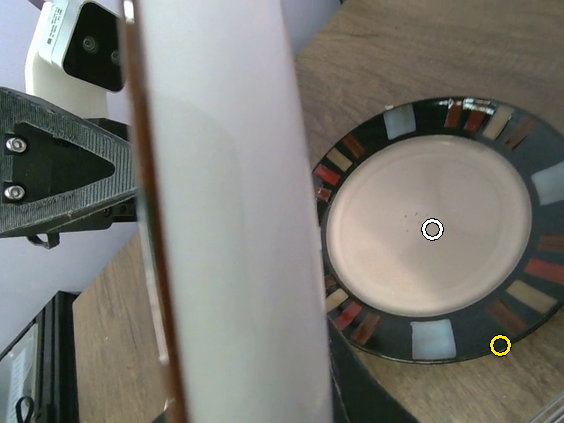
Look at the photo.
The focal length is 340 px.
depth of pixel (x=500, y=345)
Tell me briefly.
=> Looks like 0.200 metres.
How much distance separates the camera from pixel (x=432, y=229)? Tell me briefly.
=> Its depth is about 0.272 metres.
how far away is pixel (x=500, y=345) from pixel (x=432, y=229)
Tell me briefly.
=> The distance is about 0.097 metres.
